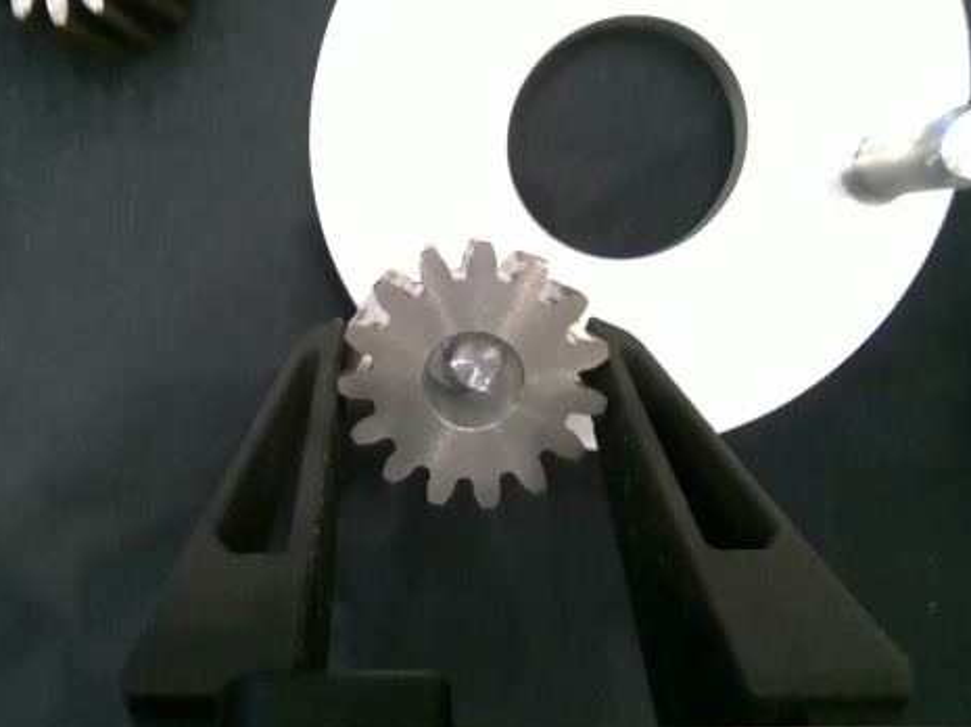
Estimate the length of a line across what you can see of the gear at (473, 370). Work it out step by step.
True size ≈ 3.7 cm
Edge pixels: (464, 477), (484, 242)
Apparent size = √((484 - 464)² + (477 - 242)²) = 236 px
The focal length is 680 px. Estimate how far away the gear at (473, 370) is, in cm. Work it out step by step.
Depth = focal length · true size / apparent size = 680 · 3.7 / 236 = 10.7 cm
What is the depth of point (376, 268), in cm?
14.2
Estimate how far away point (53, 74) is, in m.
0.151
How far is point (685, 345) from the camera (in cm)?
14.4
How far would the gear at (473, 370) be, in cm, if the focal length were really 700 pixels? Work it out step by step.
Depth = focal length · true size / apparent size = 700 · 3.7 / 236 = 11.0 cm
